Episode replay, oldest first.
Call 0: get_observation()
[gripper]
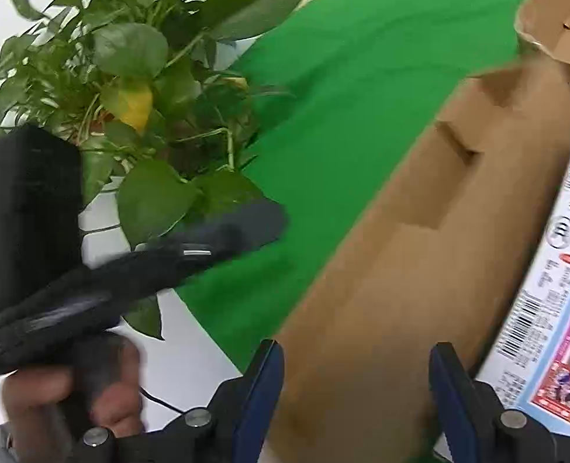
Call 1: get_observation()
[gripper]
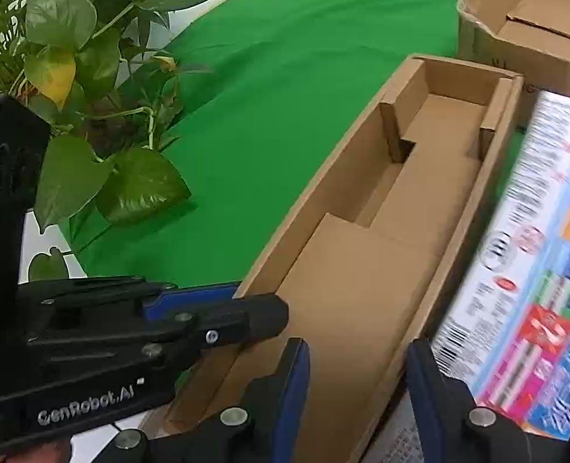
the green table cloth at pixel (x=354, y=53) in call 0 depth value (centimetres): 39.1
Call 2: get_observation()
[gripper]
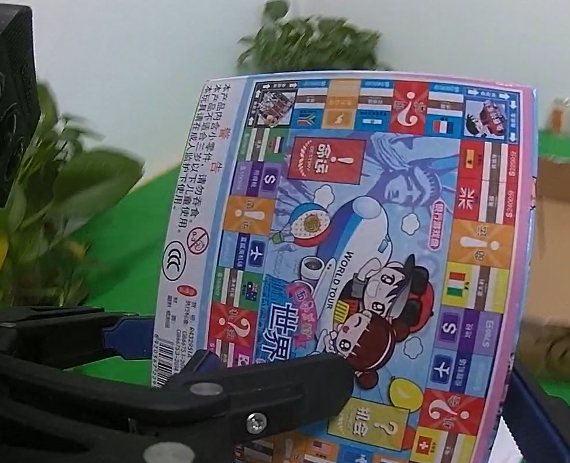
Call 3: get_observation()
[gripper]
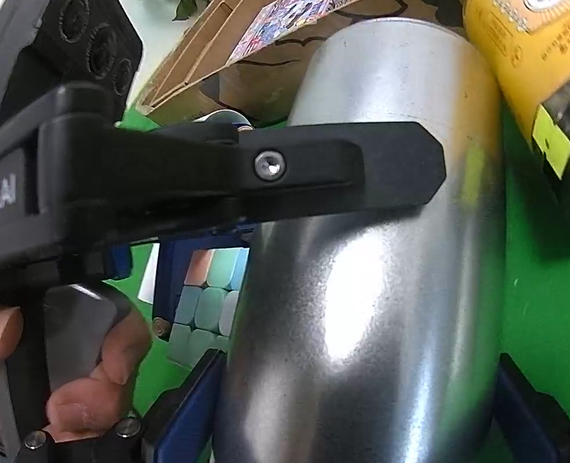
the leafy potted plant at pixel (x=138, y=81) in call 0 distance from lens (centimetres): 27.4
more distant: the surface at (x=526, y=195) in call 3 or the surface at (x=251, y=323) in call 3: surface at (x=526, y=195) in call 3
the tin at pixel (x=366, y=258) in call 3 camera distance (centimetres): 8.1
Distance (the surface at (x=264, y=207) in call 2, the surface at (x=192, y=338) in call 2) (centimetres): 5.9
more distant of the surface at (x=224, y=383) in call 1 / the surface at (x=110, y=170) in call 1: surface at (x=110, y=170) in call 1
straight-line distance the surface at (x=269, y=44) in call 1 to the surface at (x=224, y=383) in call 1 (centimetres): 36.3
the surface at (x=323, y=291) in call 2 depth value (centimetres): 11.5
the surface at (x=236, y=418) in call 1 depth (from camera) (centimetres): 7.8
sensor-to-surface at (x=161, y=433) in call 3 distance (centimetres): 7.2
